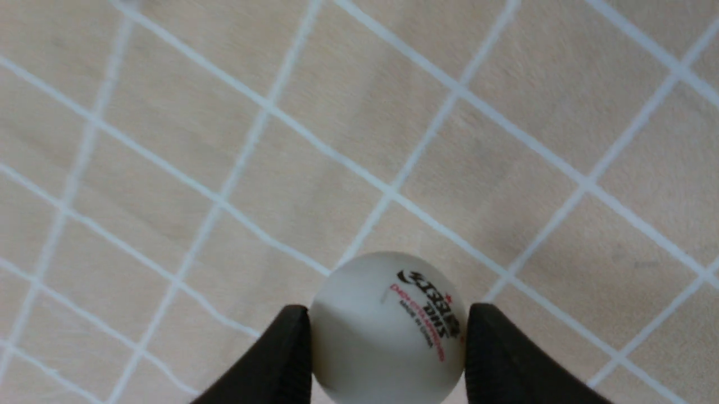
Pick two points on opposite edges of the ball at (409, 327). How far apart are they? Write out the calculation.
Real size ≈ 3.4 cm
Opposite edges: (311, 327), (465, 327)
Apparent size = 465 − 311 = 154 px
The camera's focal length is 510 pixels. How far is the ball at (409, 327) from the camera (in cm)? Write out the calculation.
Depth = focal length × real size ÷ apparent size = 510 × 3.4 ÷ 154 = 11.3 cm
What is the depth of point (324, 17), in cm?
15.4
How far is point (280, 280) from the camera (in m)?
0.189
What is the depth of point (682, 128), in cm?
15.2
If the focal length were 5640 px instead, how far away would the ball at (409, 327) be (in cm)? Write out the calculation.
Depth = focal length × real size ÷ apparent size = 5640 × 3.4 ÷ 154 = 124.5 cm
